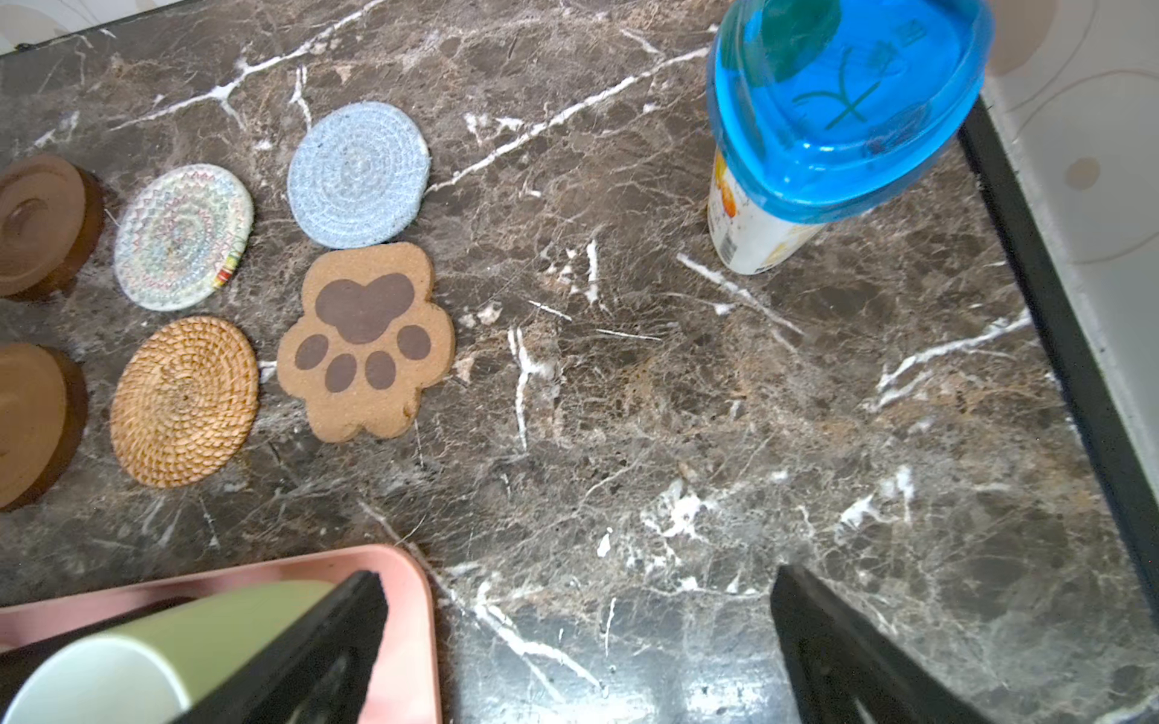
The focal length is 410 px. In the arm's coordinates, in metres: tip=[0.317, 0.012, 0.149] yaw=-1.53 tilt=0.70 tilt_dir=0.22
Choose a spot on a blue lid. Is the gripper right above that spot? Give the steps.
Blue lid: at (842, 84)
Going straight down, the gripper lands at: (610, 512)
Offset right in the picture ≈ 0.095 m
Offset up in the picture ≈ 0.155 m
Picture right, in the arm's axes = (cos(yaw), sin(yaw)) = (cos(-1.53), sin(-1.53)) = (0.041, -0.999)
Picture up, in the arm's axes = (-sin(yaw), cos(yaw)) = (0.999, 0.041)
Move = offset right · picture right + offset up · picture up = 0.095 · (0.041, -0.999) + 0.155 · (0.999, 0.041) = (0.159, -0.089) m
New position = tip + move = (0.317, 0.012) + (0.159, -0.089) = (0.476, -0.077) m
Distance to move = √(0.159² + (-0.089)²) = 0.182 m
Lined up (within 0.02 m)? 0.182 ≥ 0.02, so no
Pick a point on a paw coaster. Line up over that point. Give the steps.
Paw coaster: at (368, 348)
Going straight down, the gripper lands at: (610, 512)
Offset right in the picture ≈ -0.151 m
Offset up in the picture ≈ 0.091 m
Picture right, in the arm's axes = (cos(yaw), sin(yaw)) = (cos(-1.53), sin(-1.53)) = (0.041, -0.999)
Picture up, in the arm's axes = (-sin(yaw), cos(yaw)) = (0.999, 0.041)
Move = offset right · picture right + offset up · picture up = -0.151 · (0.041, -0.999) + 0.091 · (0.999, 0.041) = (0.085, 0.155) m
New position = tip + move = (0.317, 0.012) + (0.085, 0.155) = (0.402, 0.167) m
Distance to move = √(0.085² + 0.155²) = 0.177 m
Lined up before the move (within 0.02 m)? 0.177 ≥ 0.02, so no
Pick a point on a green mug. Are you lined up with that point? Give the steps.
Green mug: at (146, 657)
Going straight down, the gripper lands at: (610, 512)
Offset right in the picture ≈ -0.148 m
Offset up in the picture ≈ -0.033 m
Picture right, in the arm's axes = (cos(yaw), sin(yaw)) = (cos(-1.53), sin(-1.53)) = (0.041, -0.999)
Picture up, in the arm's axes = (-sin(yaw), cos(yaw)) = (0.999, 0.041)
Move = offset right · picture right + offset up · picture up = -0.148 · (0.041, -0.999) + (-0.033) · (0.999, 0.041) = (-0.039, 0.146) m
New position = tip + move = (0.317, 0.012) + (-0.039, 0.146) = (0.278, 0.158) m
Distance to move = √((-0.039)² + 0.146²) = 0.151 m
Lined up (within 0.02 m)? 0.151 ≥ 0.02, so no
